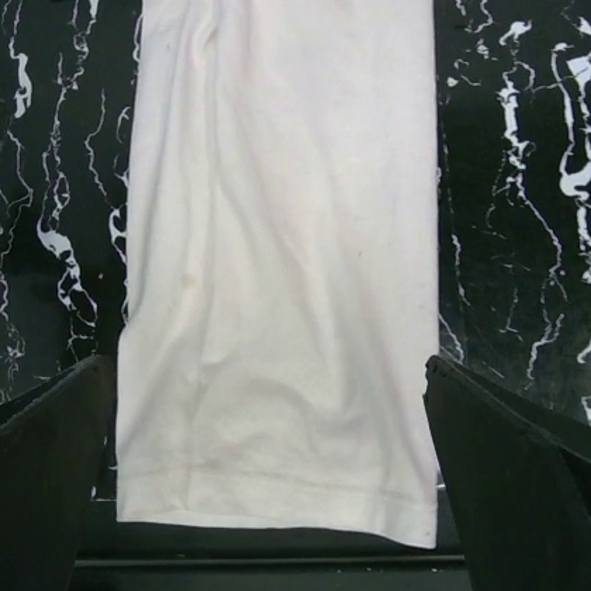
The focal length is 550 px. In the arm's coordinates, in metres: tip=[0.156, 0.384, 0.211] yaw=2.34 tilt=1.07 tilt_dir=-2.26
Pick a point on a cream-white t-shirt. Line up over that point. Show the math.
Cream-white t-shirt: at (280, 239)
Spot straight below the gripper: (331, 391)
Offset right in the image ~ -0.028 m
Offset up in the image ~ 0.093 m
Image right, in the arm's axes = (cos(yaw), sin(yaw)) = (cos(2.34), sin(2.34)) = (-0.696, 0.718)
Image up, in the arm's axes = (-sin(yaw), cos(yaw)) = (-0.718, -0.696)
Move = offset right * image right + offset up * image up = -0.028 * (-0.696, 0.718) + 0.093 * (-0.718, -0.696) = (-0.047, -0.085) m
New position = tip + move = (0.156, 0.384) + (-0.047, -0.085) = (0.109, 0.299) m
Length of the move = sqrt((-0.047)**2 + (-0.085)**2) = 0.097 m
Lined up before the move (within 0.02 m)? 0.097 >= 0.02, so no
